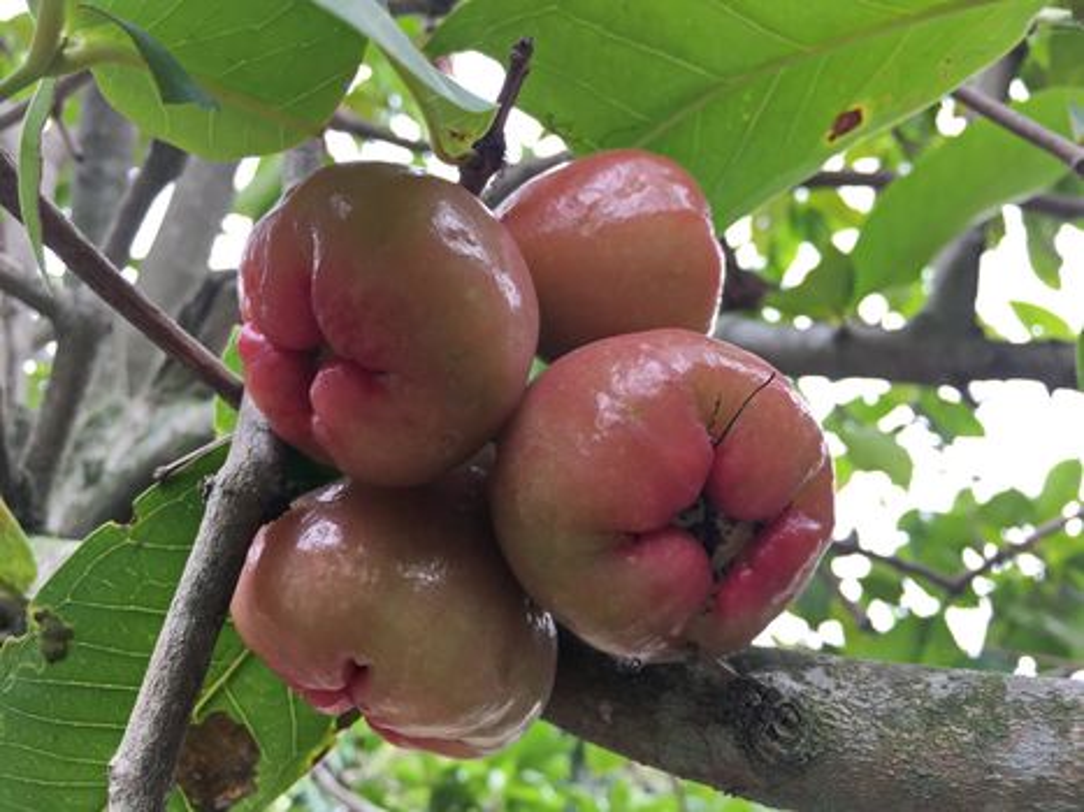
Input: Can you measure the fruit stem at 500,119 to the fruit cluster at 567,467?
A) 3 centimetres B) 6 centimetres
Output: B) 6 centimetres
Input: How far does the camera sit from the fruit stem at 500,119?
A) 35 centimetres B) 75 centimetres C) 161 centimetres
Output: A) 35 centimetres
Input: width check, the fruit cluster vs 5 centimetres: is it wider
A) No B) Yes
Output: B) Yes
Input: Tell me if the rose apple at 662,495 would slide into a 13 centimetres opening without touching the sides.
A) Yes B) No
Output: A) Yes
